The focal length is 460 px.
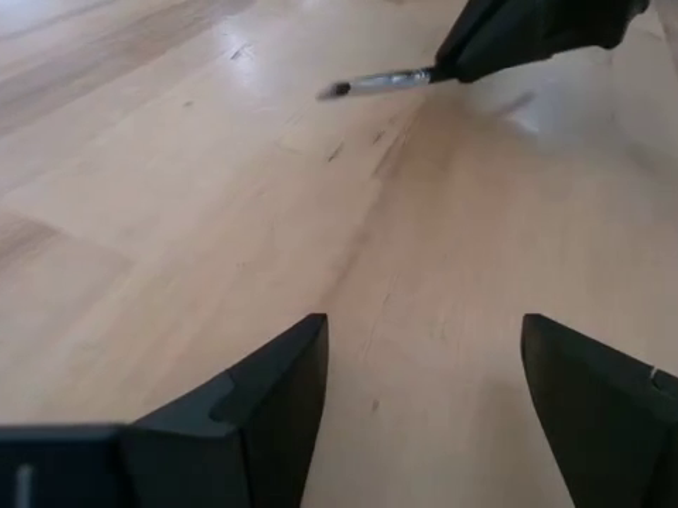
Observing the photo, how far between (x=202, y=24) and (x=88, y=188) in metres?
0.13

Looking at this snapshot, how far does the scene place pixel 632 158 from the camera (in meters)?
0.20

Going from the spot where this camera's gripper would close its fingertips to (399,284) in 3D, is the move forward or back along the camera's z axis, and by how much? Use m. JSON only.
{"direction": "forward", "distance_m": 0.023}

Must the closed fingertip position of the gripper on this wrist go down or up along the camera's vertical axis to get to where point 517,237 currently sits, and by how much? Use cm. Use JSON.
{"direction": "up", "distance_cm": 2.6}

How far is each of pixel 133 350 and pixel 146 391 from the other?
11 mm

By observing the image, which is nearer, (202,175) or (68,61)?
(202,175)

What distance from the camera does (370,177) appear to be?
0.535ft

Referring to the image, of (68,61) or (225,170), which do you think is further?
(68,61)

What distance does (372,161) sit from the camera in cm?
16.9

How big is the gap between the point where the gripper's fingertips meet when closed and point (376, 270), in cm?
3.2

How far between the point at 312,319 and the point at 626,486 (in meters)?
0.07

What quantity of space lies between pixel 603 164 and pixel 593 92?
76 mm

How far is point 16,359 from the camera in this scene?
0.10 metres

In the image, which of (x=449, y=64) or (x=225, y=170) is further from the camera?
(x=449, y=64)

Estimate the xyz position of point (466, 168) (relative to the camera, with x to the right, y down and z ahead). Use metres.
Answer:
(0.050, -0.033, 0.175)

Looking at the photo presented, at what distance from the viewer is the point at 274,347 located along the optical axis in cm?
8.8

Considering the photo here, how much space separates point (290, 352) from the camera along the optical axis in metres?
0.09

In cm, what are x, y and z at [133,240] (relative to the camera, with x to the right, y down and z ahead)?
(-5.5, -0.4, 12.9)

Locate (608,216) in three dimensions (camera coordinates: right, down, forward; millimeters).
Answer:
(104, -14, 166)

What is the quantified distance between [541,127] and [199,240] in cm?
16.3

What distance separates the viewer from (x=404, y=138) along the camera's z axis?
18.3 cm

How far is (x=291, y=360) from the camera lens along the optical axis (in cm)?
8.1

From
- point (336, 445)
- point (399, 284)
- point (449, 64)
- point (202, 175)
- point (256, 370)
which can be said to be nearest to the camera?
point (256, 370)

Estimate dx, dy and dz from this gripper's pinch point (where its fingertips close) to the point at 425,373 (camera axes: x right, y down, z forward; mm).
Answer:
(0, 10, 4)

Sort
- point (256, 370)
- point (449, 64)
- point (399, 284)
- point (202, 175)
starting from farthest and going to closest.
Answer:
1. point (449, 64)
2. point (202, 175)
3. point (399, 284)
4. point (256, 370)

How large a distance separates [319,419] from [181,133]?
0.12 m

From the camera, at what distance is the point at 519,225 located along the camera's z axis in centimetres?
15.6
